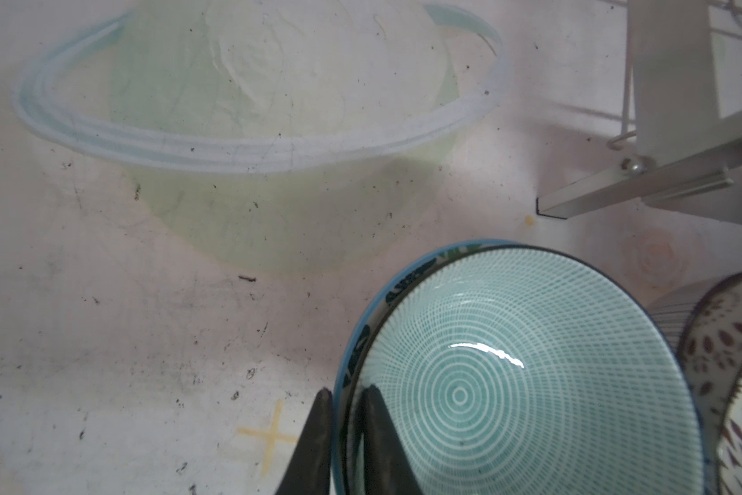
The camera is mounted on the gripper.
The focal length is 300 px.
**Which side of the rack leg at (668, 75) are the jaws on in the picture, left or right?
a) right
b) left**
b)

**Against the mint green bowl at (532, 387), is the rack leg at (668, 75) positioned right or left in this shot?
a) left
b) right**
b)

**Moving the mint green bowl at (532, 387) toward the rack leg at (668, 75): up or down, as seen in the picture?
a) down
b) up**
b)

**Would moving the gripper ahead by 1 cm carry its fingertips past the mint green bowl at (532, 387)?
a) Yes
b) No**
b)

